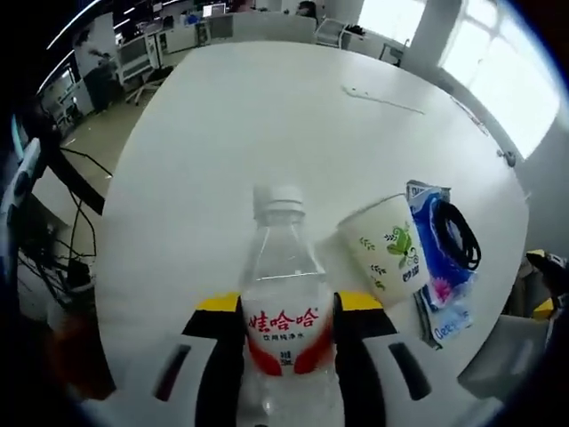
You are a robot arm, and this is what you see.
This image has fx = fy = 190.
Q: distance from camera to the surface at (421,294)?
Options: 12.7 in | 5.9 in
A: 5.9 in
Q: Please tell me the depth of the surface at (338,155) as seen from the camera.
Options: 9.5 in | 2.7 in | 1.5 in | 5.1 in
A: 9.5 in
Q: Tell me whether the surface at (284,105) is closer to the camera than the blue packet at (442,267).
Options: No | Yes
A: No
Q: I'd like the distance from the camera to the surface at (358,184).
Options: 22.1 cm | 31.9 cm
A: 22.1 cm
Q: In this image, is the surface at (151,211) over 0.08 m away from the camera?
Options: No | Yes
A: Yes
